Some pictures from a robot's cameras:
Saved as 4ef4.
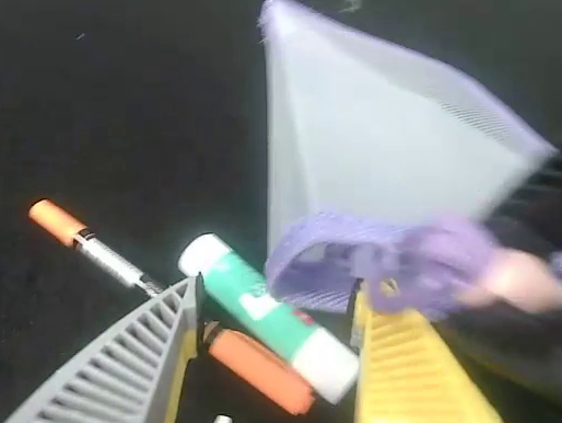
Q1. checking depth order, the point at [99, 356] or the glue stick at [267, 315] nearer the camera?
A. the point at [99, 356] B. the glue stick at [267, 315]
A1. A.

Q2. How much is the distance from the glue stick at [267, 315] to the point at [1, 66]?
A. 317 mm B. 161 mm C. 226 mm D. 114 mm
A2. C.

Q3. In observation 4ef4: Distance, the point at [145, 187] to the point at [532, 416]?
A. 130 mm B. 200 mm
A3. B.

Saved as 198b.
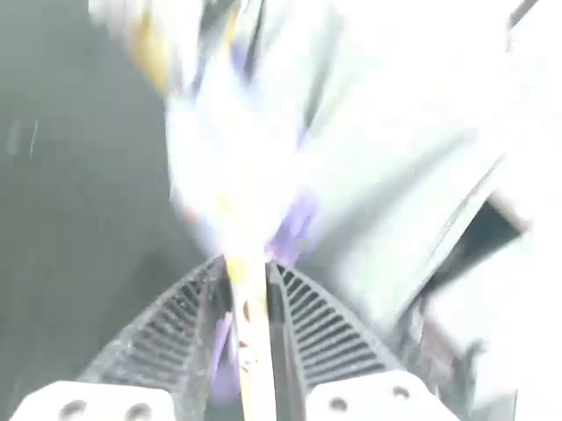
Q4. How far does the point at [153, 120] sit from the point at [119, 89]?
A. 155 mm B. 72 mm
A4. B.

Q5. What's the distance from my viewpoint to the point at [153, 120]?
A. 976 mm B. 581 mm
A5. B.

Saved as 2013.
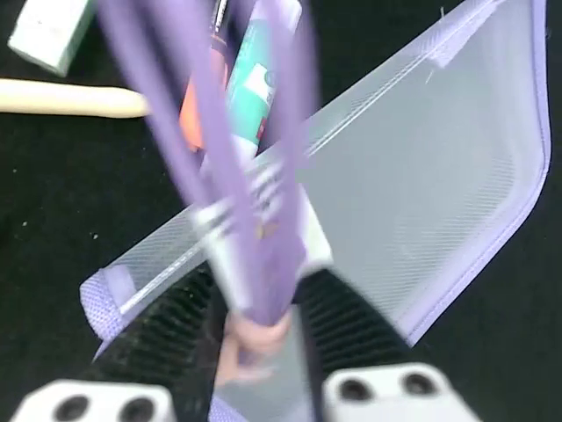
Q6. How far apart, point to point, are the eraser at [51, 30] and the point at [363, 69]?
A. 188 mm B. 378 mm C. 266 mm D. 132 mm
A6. D.

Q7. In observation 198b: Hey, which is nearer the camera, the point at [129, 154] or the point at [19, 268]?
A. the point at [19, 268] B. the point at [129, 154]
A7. A.

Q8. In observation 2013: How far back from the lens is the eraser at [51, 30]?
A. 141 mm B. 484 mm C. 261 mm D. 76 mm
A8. A.

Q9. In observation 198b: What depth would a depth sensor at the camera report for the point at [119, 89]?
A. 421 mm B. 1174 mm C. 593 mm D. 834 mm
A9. C.

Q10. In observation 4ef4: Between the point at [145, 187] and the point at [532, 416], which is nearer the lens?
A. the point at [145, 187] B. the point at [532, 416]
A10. B.

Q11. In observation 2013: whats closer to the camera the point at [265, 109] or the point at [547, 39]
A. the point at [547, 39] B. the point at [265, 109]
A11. B.

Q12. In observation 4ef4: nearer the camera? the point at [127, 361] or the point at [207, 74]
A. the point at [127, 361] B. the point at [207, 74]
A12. A.

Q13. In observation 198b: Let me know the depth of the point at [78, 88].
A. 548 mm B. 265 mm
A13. A.

